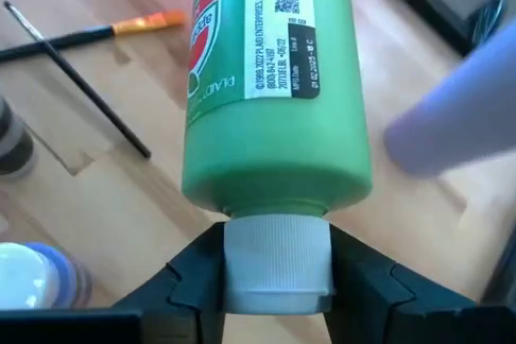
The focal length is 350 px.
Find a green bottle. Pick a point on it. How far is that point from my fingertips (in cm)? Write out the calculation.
Where the fingertips would meet: pixel (278, 238), depth ≈ 10.9 cm
Green bottle: pixel (278, 168), depth ≈ 8.0 cm
Ahead = object depth - fingertip depth = 8.0 - 10.9 = -2.9 cm
Right of the fingertips ≈ -0.3 cm
Down from the fingertips ≈ -2.1 cm
Distance = √(ahead² + right² + down²) = √((-2.9)² + (-0.3)² + (-2.1)²) = 3.6 cm
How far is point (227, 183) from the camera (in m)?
0.09
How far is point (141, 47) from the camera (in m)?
0.26
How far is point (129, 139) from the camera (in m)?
0.23
